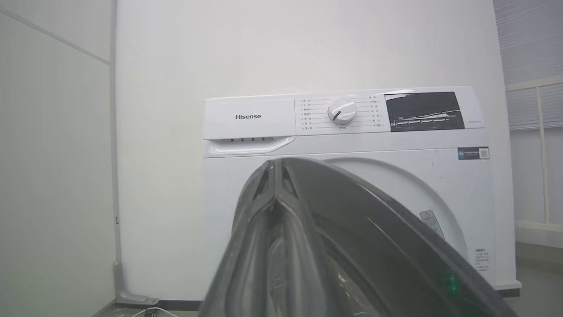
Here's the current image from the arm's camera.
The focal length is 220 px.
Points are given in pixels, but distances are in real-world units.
**Please estimate how far the spot at (204, 36) lies from the spot at (341, 108).**
29.1 inches

**How far from the spot at (389, 49) is the spot at (179, 39)?**
33.7 inches

**Estimate the real-world distance between the spot at (186, 219) and the spot at (142, 239).**
9.9 inches

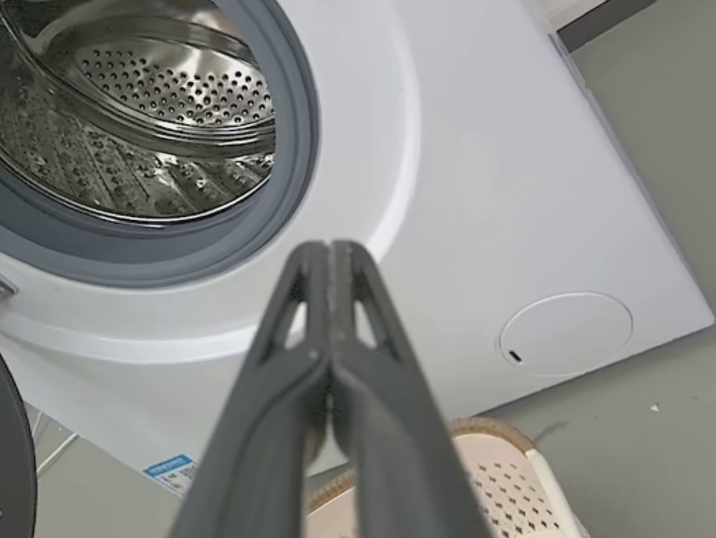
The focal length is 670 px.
**Please estimate how far the spot at (596, 209) lies from the spot at (502, 443).**
7.5 inches

**How far from the spot at (593, 272) is the spot at (127, 266)?**
15.9 inches

**Estimate the real-world distance between the spot at (318, 195) and the spot at (419, 22).**
6.6 inches

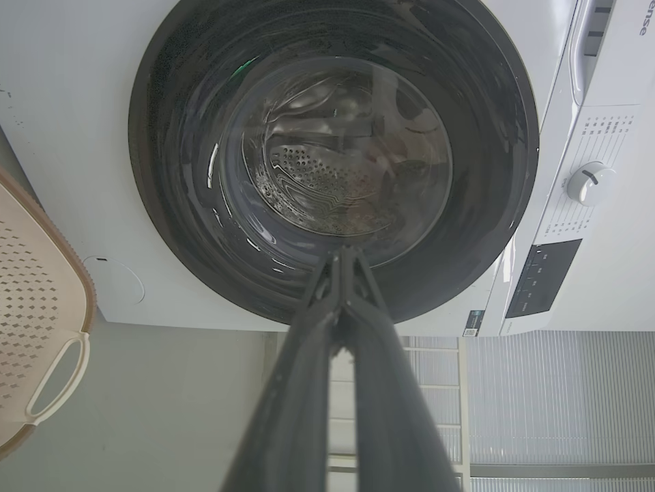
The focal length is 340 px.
**Please estimate how far the spot at (162, 51) lies from the door at (185, 82).**
1.4 inches

**How far from the spot at (97, 361) is the spot at (69, 291)?**
11.5 inches

**Estimate the real-world distance between the spot at (35, 329) and the spot at (137, 202).**
8.5 inches

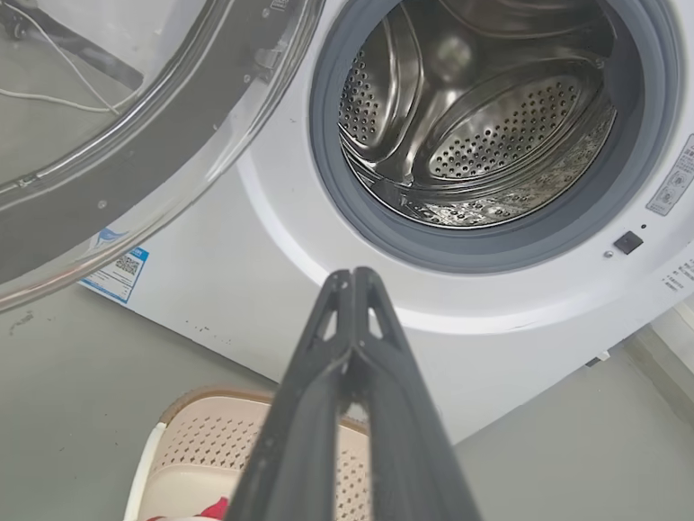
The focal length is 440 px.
**Please estimate how far the spot at (517, 381) lies from the spot at (131, 348).**
20.9 inches

**How far from the spot at (49, 461) is the spot at (136, 427)?**
3.7 inches

**Estimate the real-world distance between the spot at (581, 103) and the spot at (645, 305).**
16.6 inches

